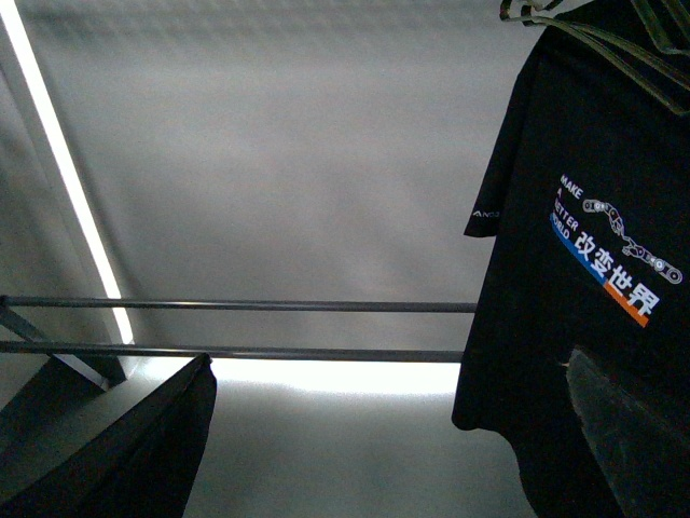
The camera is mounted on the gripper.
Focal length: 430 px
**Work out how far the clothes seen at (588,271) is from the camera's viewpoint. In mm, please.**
556 mm

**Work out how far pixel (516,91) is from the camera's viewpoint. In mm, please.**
607 mm

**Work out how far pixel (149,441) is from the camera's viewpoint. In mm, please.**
73 mm

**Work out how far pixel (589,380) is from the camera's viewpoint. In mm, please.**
91 mm

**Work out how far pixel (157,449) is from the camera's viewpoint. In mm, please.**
75 mm

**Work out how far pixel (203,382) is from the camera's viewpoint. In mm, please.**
93 mm

